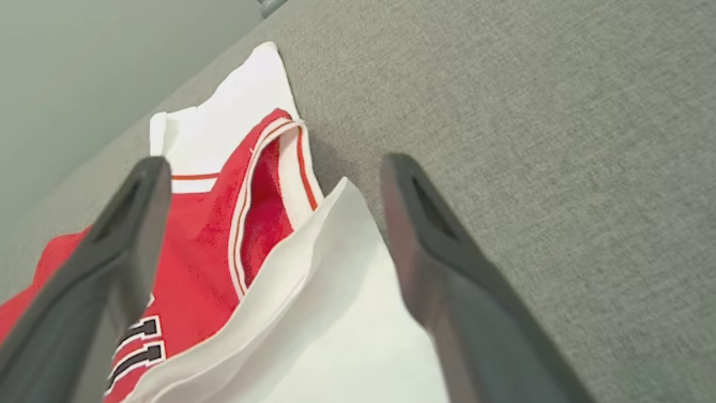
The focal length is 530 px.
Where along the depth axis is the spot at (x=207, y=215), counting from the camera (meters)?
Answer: 0.273 m.
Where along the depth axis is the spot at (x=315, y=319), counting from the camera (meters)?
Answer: 0.219 m.
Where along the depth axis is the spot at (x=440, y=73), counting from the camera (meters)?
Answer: 0.270 m.
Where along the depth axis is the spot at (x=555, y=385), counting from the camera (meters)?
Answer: 0.070 m.
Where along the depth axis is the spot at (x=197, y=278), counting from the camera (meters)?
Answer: 0.280 m.
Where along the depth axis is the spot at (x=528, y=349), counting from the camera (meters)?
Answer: 0.073 m.
